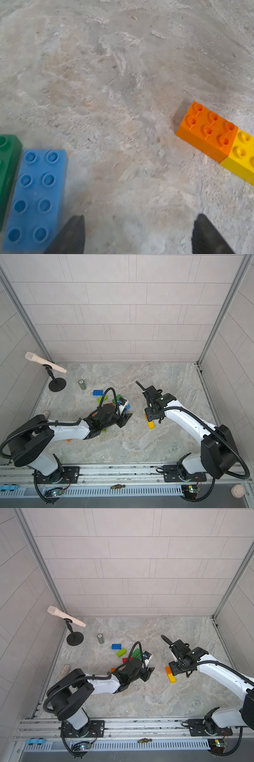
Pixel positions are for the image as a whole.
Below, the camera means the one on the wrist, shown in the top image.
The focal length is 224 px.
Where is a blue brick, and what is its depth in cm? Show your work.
Pixel: (37, 197)
Edges: (13, 196), (60, 204)
Size in the image = sqrt((60 - 13)^2 + (204 - 196)^2) = 48 px
Real size: about 3.2 cm
Depth = focal length * real size / size in the image = 224 * 3.2 / 48 = 14.9 cm
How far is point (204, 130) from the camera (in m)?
0.19
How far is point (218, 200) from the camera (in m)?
0.18
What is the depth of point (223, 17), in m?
0.32
